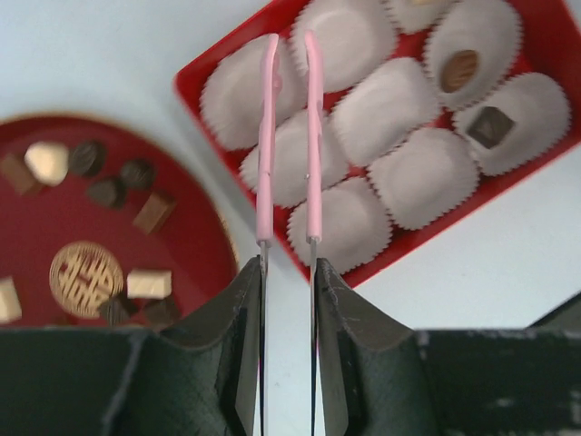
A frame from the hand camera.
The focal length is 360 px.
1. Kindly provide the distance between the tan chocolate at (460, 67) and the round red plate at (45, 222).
38.4 cm
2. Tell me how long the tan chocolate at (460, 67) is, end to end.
3.7 cm
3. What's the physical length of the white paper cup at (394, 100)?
8.3 cm
